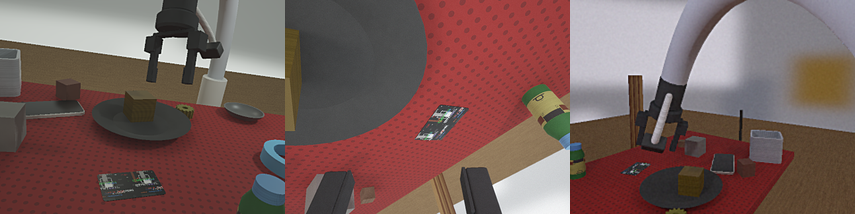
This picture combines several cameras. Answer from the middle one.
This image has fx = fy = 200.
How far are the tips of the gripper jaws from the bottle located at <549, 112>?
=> 9.5 inches
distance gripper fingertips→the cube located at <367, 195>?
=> 13.1 inches
